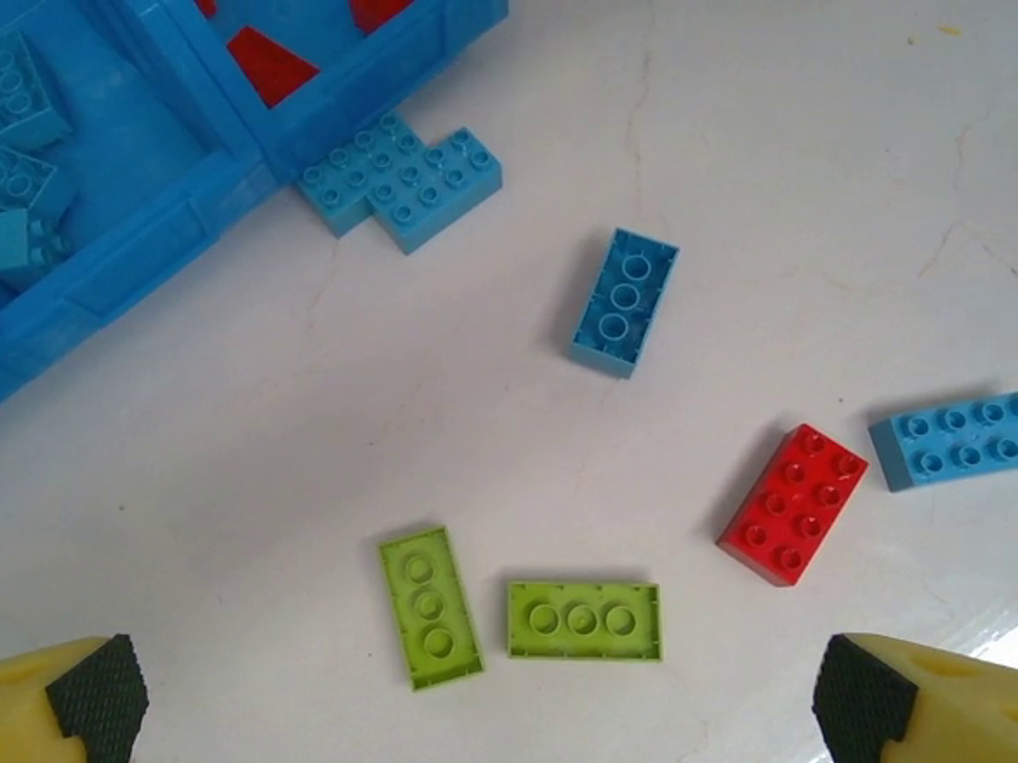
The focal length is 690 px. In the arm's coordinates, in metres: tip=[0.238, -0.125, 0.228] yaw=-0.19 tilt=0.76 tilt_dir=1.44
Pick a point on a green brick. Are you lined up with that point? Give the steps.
Green brick: pixel (421, 574)
Spot straight below the gripper: (504, 646)
Error right in the picture ~ -0.036 m
Error up in the picture ~ 0.031 m
Picture right, in the arm's axes = (cos(yaw), sin(yaw)) = (cos(-0.19), sin(-0.19)) = (0.982, -0.189)
Picture up, in the arm's axes = (-sin(yaw), cos(yaw)) = (0.189, 0.982)
Move = error right * picture right + error up * picture up = -0.036 * (0.982, -0.189) + 0.031 * (0.189, 0.982) = (-0.029, 0.037) m
Target = tip + move = (0.238, -0.125) + (-0.029, 0.037) = (0.209, -0.088) m
Length of the move = sqrt((-0.029)**2 + 0.037**2) = 0.047 m
Lined up (within 0.02 m)? 0.047 >= 0.02, so no
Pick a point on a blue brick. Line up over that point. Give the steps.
Blue brick: pixel (622, 305)
Spot straight below the gripper: (504, 646)
Error right in the picture ~ 0.060 m
Error up in the picture ~ 0.153 m
Picture right, in the arm's axes = (cos(yaw), sin(yaw)) = (cos(-0.19), sin(-0.19)) = (0.982, -0.189)
Picture up, in the arm's axes = (-sin(yaw), cos(yaw)) = (0.189, 0.982)
Move = error right * picture right + error up * picture up = 0.060 * (0.982, -0.189) + 0.153 * (0.189, 0.982) = (0.088, 0.139) m
Target = tip + move = (0.238, -0.125) + (0.088, 0.139) = (0.326, 0.014) m
Length of the move = sqrt(0.088**2 + 0.139**2) = 0.165 m
Lined up already (within 0.02 m)? 0.165 >= 0.02, so no
